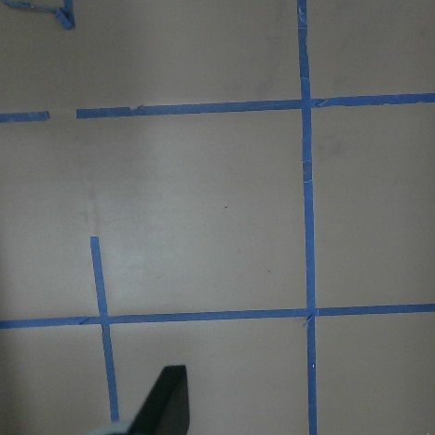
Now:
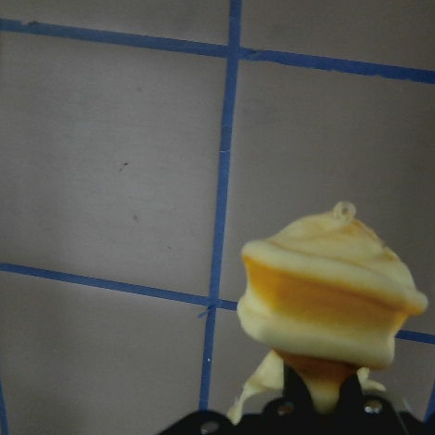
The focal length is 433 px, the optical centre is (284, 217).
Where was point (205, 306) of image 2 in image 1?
[305, 317]
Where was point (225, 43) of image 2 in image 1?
[299, 97]
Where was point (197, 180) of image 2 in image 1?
[287, 209]
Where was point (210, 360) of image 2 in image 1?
[314, 366]
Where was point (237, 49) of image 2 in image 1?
[309, 101]
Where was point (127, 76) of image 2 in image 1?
[221, 136]
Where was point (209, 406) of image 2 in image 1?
[317, 410]
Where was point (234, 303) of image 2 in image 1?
[330, 308]
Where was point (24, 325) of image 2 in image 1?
[141, 371]
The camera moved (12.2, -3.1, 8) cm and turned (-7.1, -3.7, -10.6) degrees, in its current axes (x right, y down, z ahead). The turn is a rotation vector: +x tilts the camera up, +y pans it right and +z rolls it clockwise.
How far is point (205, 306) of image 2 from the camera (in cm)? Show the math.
Same point in image 1: (305, 317)
Lens distortion: small
Without the rotation = (305, 317) rotated by (7.1, 3.7, 10.6) degrees = (319, 267)
Parallax in x = 319 - 205 = 114 px
Pixels from centre = 319 - 284 = 35 px
Depth = (focal length × move right - pixels from centre × move ahead) / parallax = (433 × 12.2 - 35 × 8) / 114 = (5282.6 - 280) / 114 = 5002.6 / 114 = 43.9 cm
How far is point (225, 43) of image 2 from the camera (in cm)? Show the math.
Same point in image 1: (299, 97)
Lens distortion: small
Without the rotation = (299, 97) rotated by (7.1, 3.7, 10.6) degrees = (356, 44)
Parallax in x = 356 - 225 = 131 px
Pixels from centre = 356 - 284 = 72 px
Depth = (focal length × move right - pixels from centre × move ahead) / parallax = (433 × 12.2 - 72 × 8) / 131 = (5282.6 - 576) / 131 = 4706.6 / 131 = 35.9 cm
